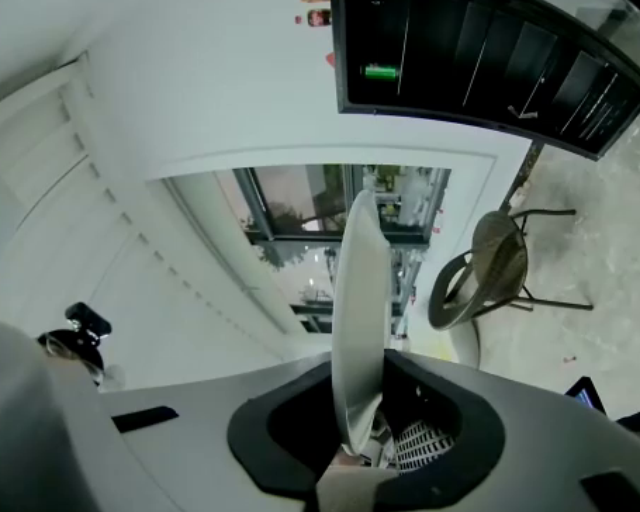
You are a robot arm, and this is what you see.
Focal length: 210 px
greater camera distance (the spot at pixel 220,213, the spot at pixel 384,79): The spot at pixel 220,213
camera depth of the spot at pixel 533,276: 31 inches
farther of the spot at pixel 376,138 and the spot at pixel 259,274: The spot at pixel 259,274
nearer item, the spot at pixel 211,339 vs the spot at pixel 279,404: The spot at pixel 279,404
